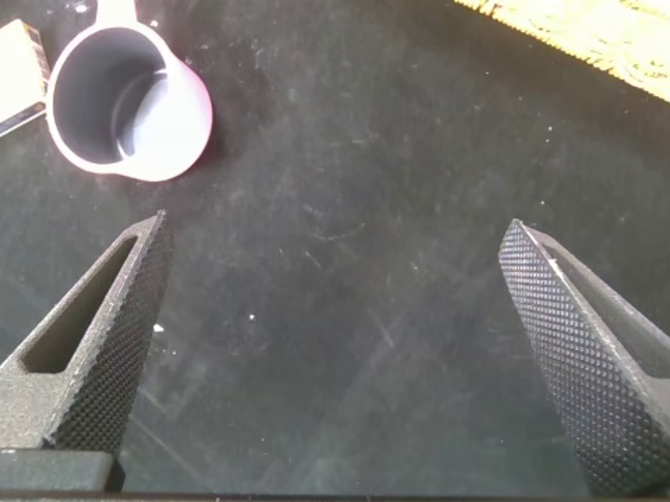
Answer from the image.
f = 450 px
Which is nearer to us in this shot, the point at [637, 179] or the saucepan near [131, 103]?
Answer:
the point at [637, 179]
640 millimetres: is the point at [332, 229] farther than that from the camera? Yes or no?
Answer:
no
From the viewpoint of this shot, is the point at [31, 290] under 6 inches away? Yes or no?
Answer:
no
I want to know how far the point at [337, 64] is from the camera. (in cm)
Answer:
about 28.0 centimetres
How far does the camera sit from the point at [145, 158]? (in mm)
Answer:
about 251 millimetres
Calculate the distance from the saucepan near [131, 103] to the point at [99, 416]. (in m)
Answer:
about 0.281 metres
